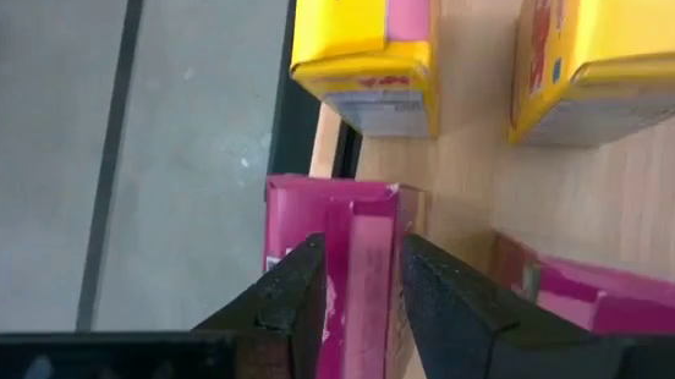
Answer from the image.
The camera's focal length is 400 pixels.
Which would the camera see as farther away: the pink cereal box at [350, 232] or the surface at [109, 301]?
surface at [109, 301]
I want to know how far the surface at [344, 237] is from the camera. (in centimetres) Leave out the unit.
11.4
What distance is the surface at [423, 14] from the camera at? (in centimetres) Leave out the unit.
11.2
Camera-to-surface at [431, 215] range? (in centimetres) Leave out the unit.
22.7
